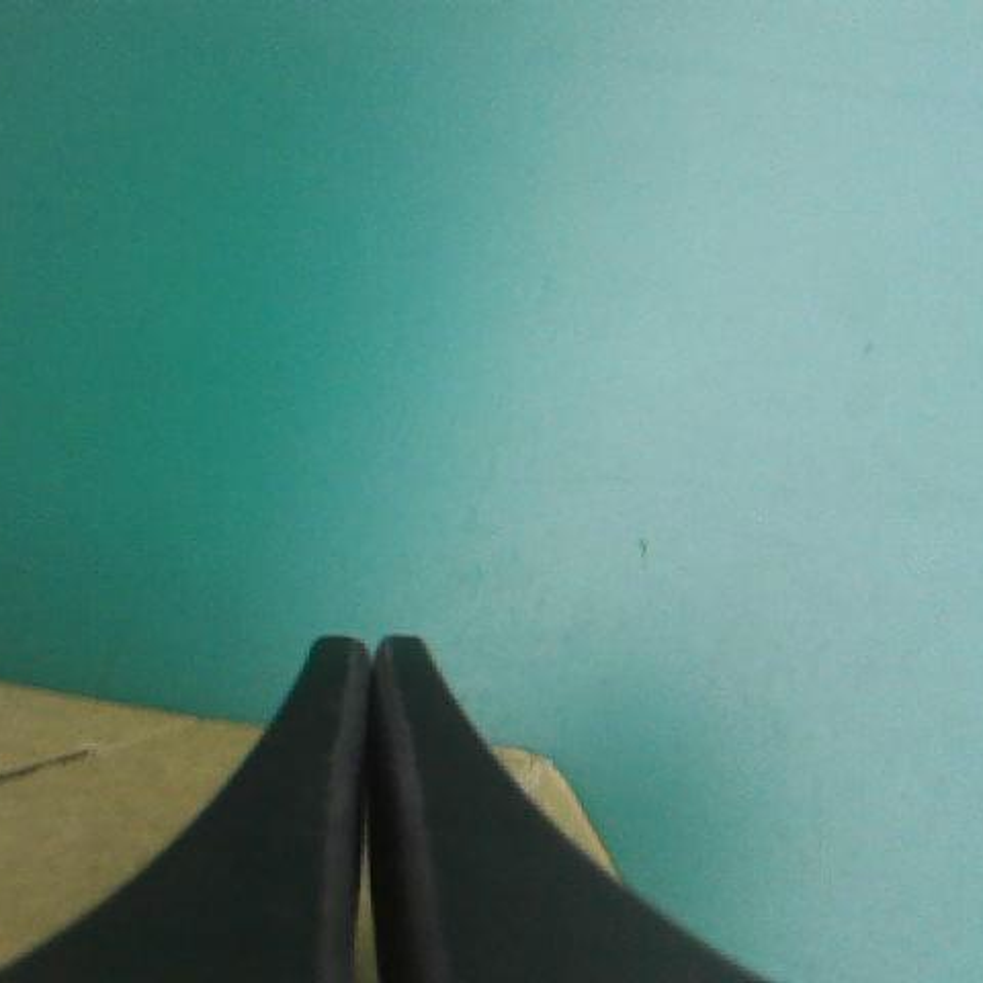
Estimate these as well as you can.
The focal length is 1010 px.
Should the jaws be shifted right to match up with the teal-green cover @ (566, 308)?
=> yes
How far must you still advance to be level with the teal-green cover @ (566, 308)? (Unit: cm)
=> 20.6
